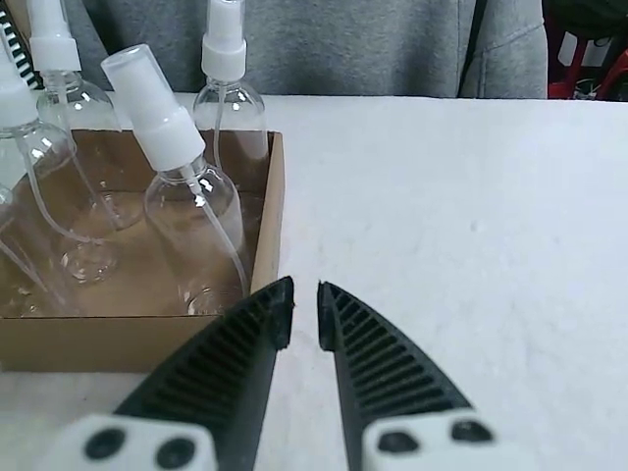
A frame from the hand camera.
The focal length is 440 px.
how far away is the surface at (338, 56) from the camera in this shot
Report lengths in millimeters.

485 mm.

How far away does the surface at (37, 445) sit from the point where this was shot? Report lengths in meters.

0.215 m.

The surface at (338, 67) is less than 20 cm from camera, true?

No.

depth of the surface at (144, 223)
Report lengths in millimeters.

332 mm.

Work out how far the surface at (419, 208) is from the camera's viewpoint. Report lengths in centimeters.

34.5 cm.

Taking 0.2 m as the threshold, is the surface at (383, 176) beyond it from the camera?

Yes.

